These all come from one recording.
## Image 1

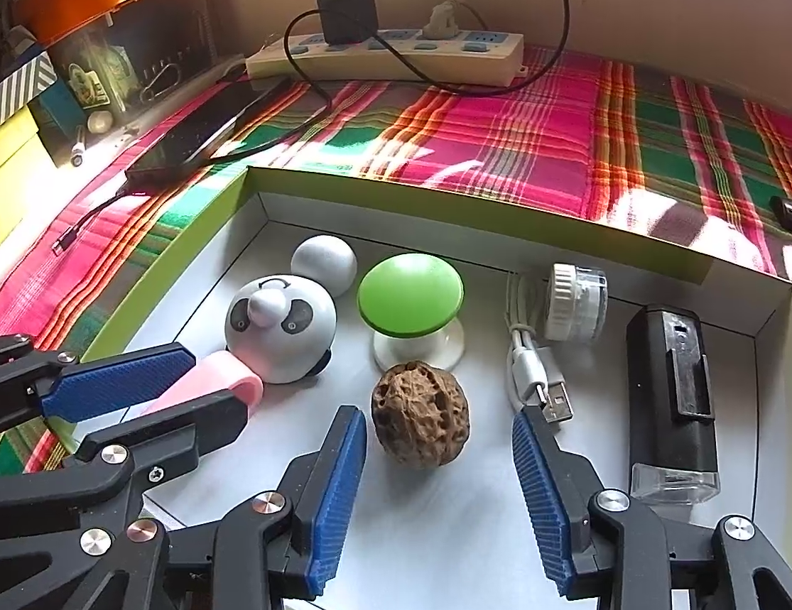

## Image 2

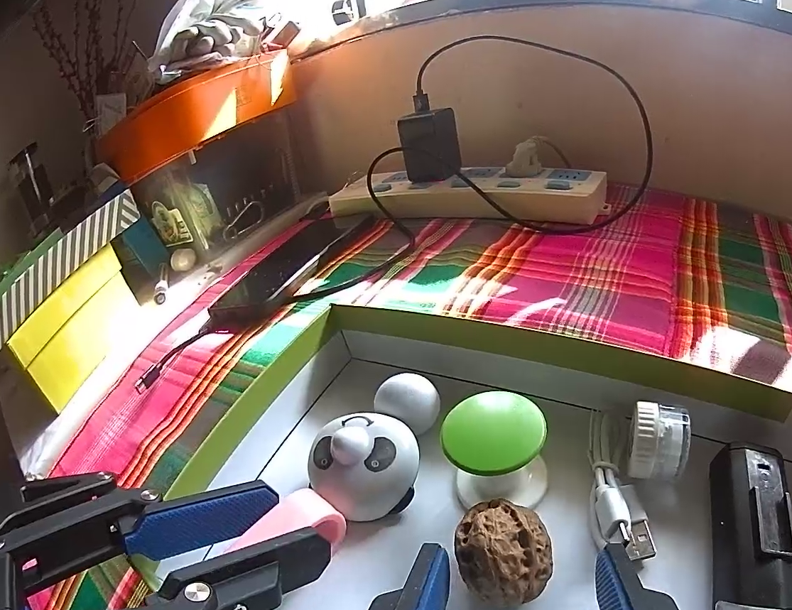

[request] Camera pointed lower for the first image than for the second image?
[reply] yes
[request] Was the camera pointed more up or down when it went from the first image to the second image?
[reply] up
